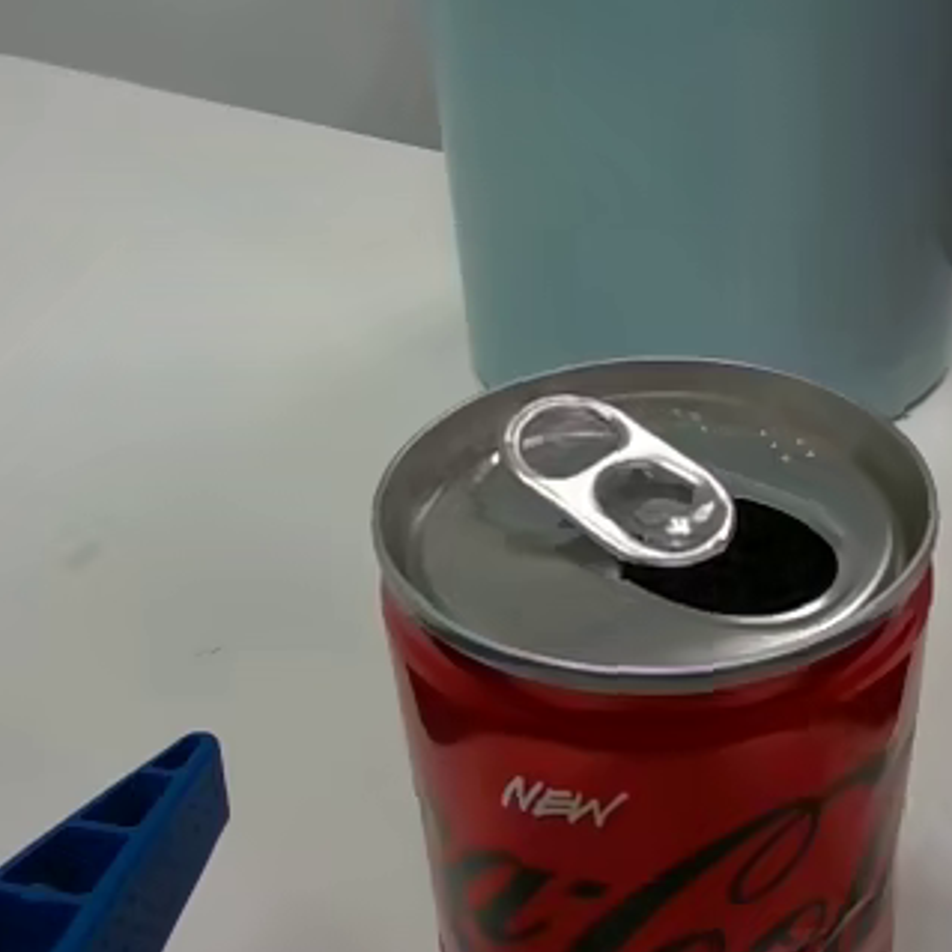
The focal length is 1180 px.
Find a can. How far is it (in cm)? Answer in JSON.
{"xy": [658, 702], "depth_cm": 9.1}
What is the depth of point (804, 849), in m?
0.10
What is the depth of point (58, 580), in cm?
26.7
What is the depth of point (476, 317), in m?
0.34
